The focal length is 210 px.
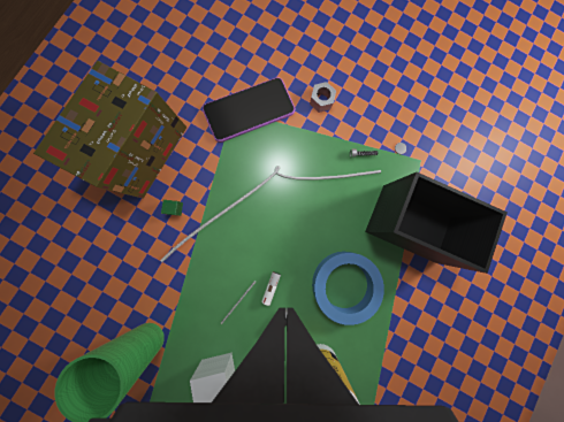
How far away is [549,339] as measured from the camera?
352 mm

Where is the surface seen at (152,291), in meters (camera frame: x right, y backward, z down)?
(-0.203, -0.343, 0.127)

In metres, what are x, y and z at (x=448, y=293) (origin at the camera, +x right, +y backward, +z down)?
(0.284, -0.355, 0.140)

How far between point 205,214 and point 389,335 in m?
0.36

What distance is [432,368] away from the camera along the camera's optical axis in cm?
34.3

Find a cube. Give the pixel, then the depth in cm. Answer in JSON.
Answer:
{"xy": [211, 377], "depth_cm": 28.9}

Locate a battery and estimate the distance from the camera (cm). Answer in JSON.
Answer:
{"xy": [271, 288], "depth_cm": 33.4}

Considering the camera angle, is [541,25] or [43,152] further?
[541,25]

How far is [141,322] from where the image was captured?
33.8 cm

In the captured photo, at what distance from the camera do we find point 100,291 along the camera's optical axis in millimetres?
341

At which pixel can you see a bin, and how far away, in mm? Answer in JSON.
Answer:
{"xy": [437, 222], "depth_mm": 362}

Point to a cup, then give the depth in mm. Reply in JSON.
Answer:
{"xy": [99, 380], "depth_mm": 270}

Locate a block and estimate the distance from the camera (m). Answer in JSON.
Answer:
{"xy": [172, 207], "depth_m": 0.333}

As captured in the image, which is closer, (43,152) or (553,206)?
(43,152)

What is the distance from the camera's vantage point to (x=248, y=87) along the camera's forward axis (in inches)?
14.59

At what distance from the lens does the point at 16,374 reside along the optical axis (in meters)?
0.33

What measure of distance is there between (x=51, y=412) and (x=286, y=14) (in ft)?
2.45

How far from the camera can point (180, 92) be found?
374 millimetres

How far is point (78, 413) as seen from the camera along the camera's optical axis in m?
0.23

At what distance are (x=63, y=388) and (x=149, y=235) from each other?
192 millimetres

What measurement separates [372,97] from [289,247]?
30.7 cm

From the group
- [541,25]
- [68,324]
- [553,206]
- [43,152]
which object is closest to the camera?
[43,152]
